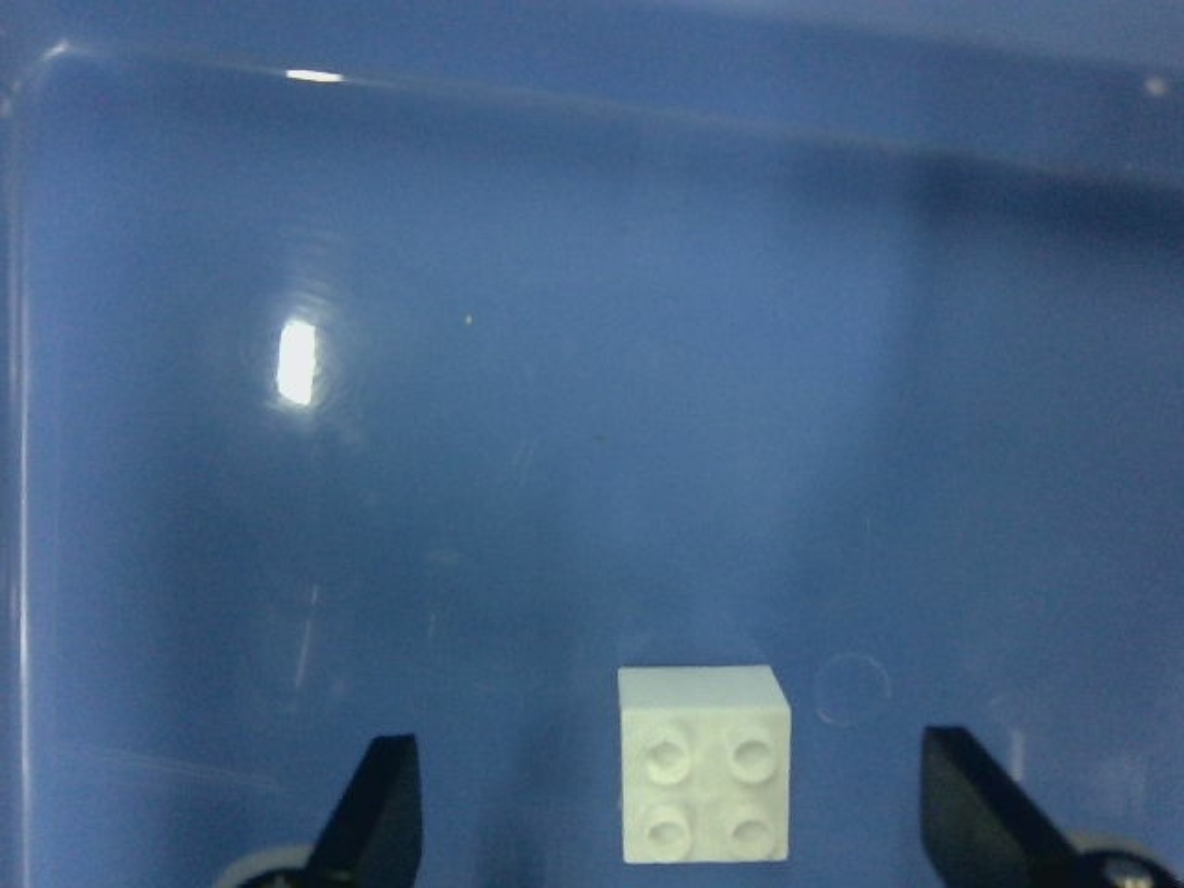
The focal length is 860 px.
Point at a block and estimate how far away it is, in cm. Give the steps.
Location: (705, 729)
Edge pixels: (622, 766), (788, 762)
Apparent size = √((788 - 622)² + (766 - 762)²) = 166 px
Real size ≈ 3.2 cm
Distance = focal length · real size / apparent size = 860 · 3.2 / 166 = 16.6 cm
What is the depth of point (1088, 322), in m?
0.170
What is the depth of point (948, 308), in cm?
16.8
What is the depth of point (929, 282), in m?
0.167
